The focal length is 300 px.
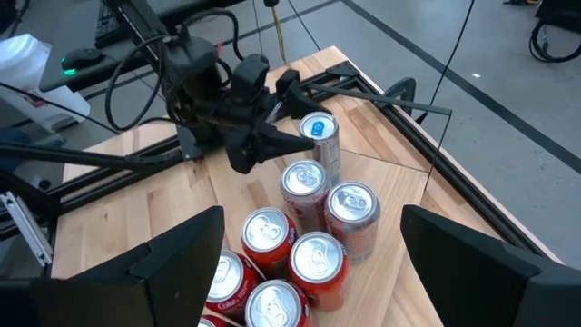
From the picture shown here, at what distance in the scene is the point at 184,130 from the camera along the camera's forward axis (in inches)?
26.71

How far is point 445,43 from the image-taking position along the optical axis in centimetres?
204.0

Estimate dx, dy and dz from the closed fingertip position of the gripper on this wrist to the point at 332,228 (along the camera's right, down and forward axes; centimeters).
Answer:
(4.1, 5.5, 23.1)

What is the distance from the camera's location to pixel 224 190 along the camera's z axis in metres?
0.583

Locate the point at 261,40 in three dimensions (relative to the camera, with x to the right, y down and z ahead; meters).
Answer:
(-0.222, -1.045, 2.456)

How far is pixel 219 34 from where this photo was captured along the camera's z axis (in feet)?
8.564

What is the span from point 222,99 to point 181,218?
269 millimetres

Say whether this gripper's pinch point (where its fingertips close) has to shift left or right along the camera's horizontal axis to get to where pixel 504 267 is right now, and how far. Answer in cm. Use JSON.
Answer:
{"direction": "right", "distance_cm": 3.6}

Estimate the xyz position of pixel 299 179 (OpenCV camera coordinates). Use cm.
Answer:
(1.3, 1.7, 36.2)

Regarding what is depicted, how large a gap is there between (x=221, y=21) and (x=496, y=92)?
233.0 cm

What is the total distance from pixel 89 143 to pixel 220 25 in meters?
1.523

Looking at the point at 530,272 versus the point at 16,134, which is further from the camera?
the point at 16,134

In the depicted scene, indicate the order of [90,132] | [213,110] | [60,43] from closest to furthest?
[213,110] < [60,43] < [90,132]

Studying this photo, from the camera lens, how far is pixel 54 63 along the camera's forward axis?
92.2cm

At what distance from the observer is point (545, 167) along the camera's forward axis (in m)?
1.364

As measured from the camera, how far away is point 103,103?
2.307m

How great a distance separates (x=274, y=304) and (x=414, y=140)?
41.7cm

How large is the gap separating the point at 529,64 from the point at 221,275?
224.9 cm

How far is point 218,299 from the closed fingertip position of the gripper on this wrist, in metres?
0.232

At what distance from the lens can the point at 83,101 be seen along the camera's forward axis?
7.290ft

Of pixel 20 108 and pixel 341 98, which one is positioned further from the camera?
pixel 20 108

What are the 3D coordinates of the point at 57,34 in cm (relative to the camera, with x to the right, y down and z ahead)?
(-82.4, -46.5, 103.9)

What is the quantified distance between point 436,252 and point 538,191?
1632 millimetres

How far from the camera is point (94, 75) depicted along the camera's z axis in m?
0.872

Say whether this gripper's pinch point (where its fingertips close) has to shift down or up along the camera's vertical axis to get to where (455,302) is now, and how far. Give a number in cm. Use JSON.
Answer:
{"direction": "down", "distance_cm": 1.8}

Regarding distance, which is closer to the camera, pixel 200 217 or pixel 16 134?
pixel 200 217

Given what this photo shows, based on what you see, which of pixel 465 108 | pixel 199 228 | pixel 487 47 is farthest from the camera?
pixel 487 47
